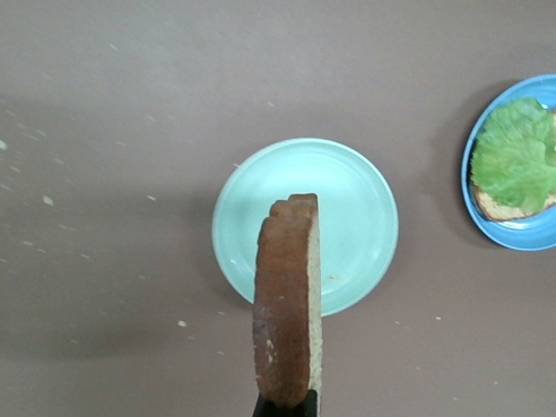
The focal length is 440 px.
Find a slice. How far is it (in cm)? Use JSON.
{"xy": [286, 303], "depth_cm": 14.1}
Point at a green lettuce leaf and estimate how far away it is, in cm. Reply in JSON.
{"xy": [518, 165], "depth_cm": 47.2}
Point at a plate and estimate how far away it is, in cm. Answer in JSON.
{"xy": [357, 205], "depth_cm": 48.7}
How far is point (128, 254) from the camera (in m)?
0.470
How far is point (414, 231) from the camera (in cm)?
51.9
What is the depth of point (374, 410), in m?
0.581
